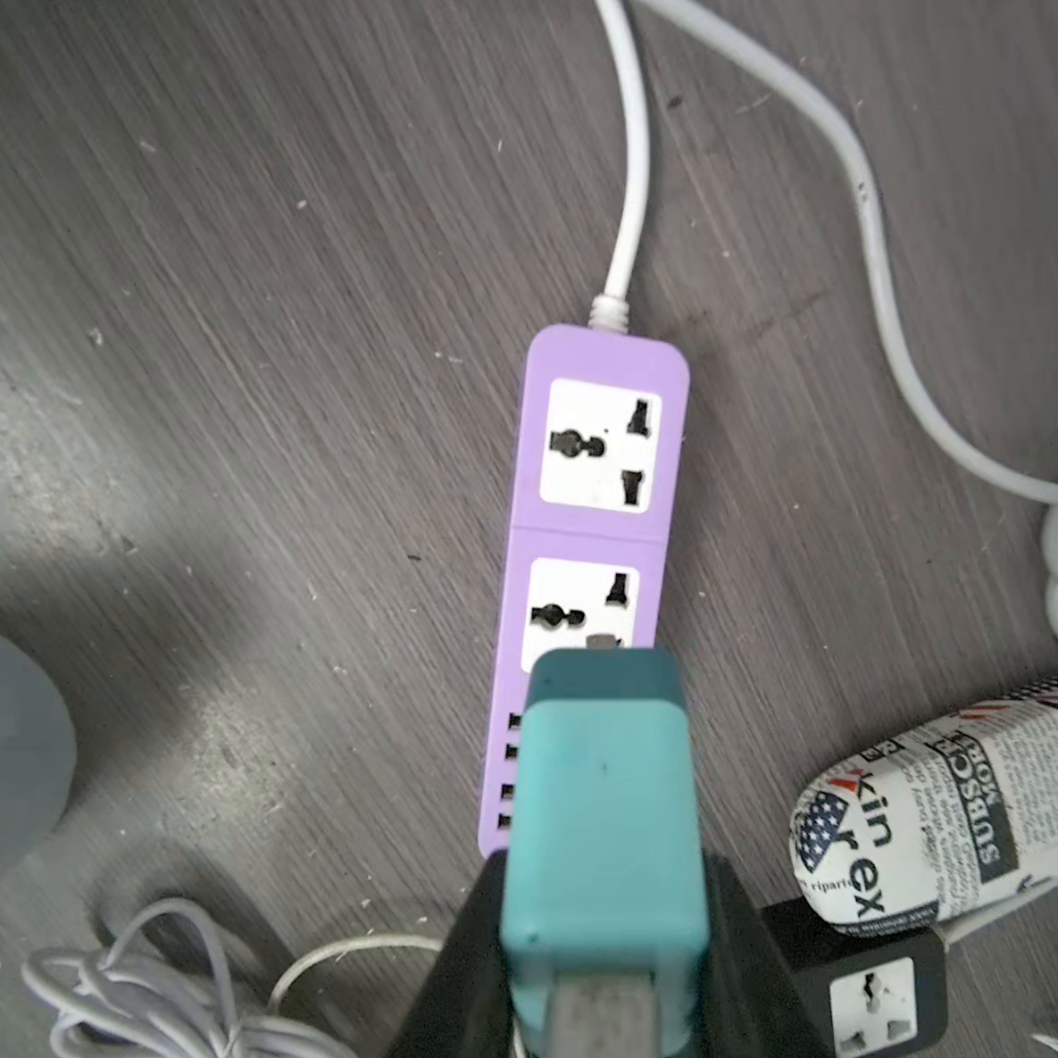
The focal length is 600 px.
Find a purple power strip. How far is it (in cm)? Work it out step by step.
Location: (604, 385)
Edge pixels: (502, 587), (658, 605)
Apparent size = √((658 − 502)² + (605 − 587)²) = 157 px
True size ≈ 4.7 cm
Distance = focal length × true size / apparent size = 600 × 4.7 / 157 = 18.0 cm
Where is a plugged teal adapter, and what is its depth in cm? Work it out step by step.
Location: (604, 909)
Edge pixels: (508, 853), (701, 853)
Apparent size = 701 − 508 = 193 px
True size ≈ 2.7 cm
Distance = focal length × true size / apparent size = 600 × 2.7 / 193 = 8.4 cm
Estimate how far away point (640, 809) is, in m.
0.09
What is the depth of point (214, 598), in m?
0.19
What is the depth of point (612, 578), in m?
0.18
